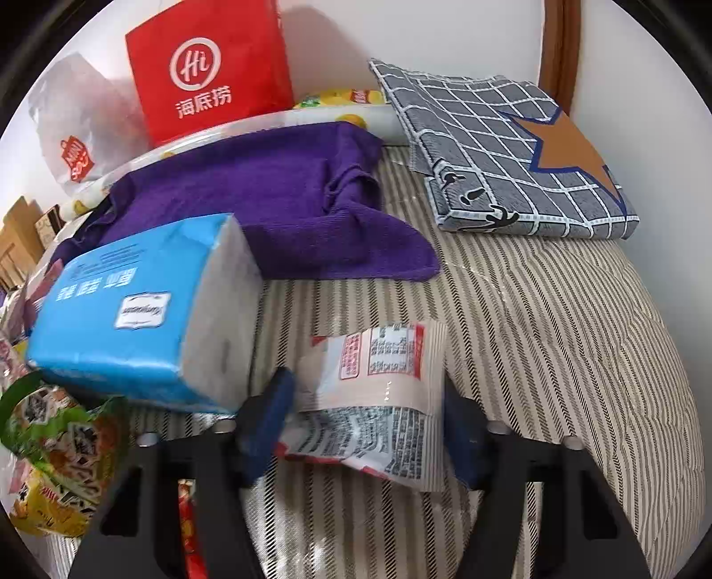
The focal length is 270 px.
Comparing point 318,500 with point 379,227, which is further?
point 379,227

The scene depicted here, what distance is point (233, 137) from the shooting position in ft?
0.850

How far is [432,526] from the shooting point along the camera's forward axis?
0.265ft

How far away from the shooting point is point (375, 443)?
0.290ft

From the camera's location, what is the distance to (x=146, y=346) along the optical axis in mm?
70

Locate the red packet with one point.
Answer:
(187, 530)

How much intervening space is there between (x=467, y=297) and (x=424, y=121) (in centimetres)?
15.3

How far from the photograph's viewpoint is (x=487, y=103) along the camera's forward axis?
26.5cm

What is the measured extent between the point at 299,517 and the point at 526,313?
0.160 metres

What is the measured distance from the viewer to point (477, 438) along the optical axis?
0.231 ft

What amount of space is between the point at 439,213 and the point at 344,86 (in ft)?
1.130

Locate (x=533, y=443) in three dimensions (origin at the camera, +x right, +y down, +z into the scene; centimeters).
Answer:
(5.4, 4.4, 6.5)

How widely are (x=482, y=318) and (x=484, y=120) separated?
252 millimetres

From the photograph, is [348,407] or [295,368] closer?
[348,407]

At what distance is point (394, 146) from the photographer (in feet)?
0.961

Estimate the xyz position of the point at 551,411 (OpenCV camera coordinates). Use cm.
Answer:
(9.7, 5.5, 10.7)

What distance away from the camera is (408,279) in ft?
0.522

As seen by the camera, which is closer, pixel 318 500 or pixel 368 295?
pixel 318 500
